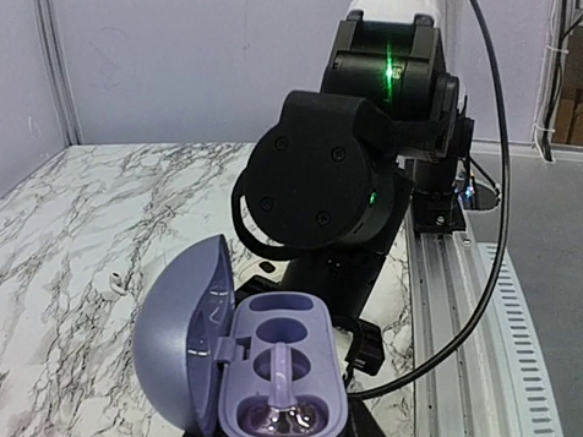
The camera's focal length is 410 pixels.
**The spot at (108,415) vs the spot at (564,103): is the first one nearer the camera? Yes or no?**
yes

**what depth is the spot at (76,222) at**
Maybe 56.1 cm.

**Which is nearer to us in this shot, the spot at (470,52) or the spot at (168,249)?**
The spot at (168,249) is the nearer one.

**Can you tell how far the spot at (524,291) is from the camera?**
40.0 cm.

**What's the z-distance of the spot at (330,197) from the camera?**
Depth: 16.8 cm.

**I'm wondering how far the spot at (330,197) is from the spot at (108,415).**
Best guess: 28.0 cm.

